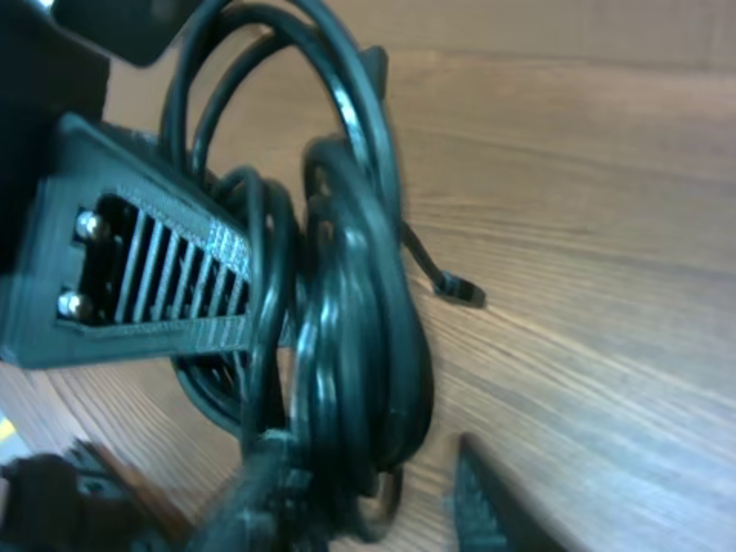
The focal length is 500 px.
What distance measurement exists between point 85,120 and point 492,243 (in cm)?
47.9

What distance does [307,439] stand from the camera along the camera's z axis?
0.308 feet

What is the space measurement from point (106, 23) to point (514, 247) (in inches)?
18.33

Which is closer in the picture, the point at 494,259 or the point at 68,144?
the point at 68,144

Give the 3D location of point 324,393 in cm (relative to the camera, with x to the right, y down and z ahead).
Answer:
(-0.8, 2.2, 9.3)

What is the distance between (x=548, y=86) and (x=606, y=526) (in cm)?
52.2

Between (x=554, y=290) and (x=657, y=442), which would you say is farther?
(x=554, y=290)

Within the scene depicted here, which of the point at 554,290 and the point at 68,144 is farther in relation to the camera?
the point at 554,290

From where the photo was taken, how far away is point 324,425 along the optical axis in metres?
0.093

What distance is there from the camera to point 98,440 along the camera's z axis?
634 mm

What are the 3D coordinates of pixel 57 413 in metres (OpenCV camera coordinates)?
(-0.423, 0.187, 0.690)

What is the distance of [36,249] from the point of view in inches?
4.93

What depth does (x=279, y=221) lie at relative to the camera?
0.118 metres

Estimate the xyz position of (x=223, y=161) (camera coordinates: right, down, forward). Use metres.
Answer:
(-0.246, -0.194, 0.854)

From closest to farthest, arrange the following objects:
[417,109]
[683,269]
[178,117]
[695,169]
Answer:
[178,117] < [683,269] < [695,169] < [417,109]

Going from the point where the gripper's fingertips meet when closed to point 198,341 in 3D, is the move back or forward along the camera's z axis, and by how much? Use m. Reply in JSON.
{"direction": "forward", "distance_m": 0.036}

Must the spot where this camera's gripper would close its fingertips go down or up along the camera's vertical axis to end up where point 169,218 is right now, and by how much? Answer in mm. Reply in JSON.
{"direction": "up", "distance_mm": 49}

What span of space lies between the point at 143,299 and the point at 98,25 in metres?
0.074

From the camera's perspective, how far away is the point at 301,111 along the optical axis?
843 millimetres

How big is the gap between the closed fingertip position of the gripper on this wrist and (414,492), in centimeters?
39.0

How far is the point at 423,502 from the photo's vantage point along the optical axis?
440 millimetres

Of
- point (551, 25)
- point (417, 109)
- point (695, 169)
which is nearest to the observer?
point (695, 169)

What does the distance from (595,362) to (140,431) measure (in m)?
0.525

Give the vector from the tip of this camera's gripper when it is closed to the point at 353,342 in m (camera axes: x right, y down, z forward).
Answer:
(-0.006, -0.022, -0.002)

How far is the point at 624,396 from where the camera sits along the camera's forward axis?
418 mm

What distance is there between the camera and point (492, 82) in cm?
69.2

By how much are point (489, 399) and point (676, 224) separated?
9.98 inches
